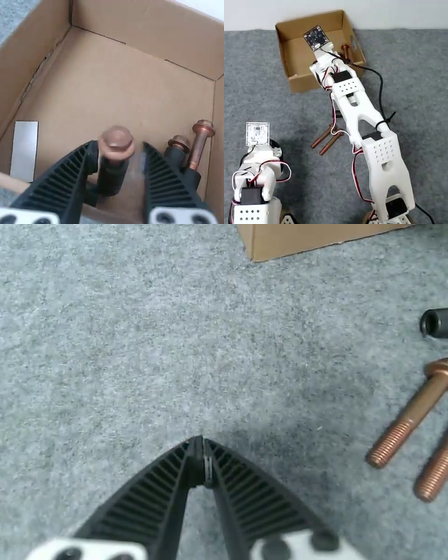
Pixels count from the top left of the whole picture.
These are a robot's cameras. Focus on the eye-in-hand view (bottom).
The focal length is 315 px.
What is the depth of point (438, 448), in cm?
16.6
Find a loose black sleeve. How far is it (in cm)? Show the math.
Pixel: (435, 322)
Edges: (433, 308), (433, 337)
Size in pixels = 337 - 308 = 29 px
True size ≈ 1.7 cm
Distance = focal length · true size / size in pixels = 315 · 1.7 / 29 = 18.5 cm
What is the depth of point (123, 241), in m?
0.238
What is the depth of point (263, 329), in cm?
20.2
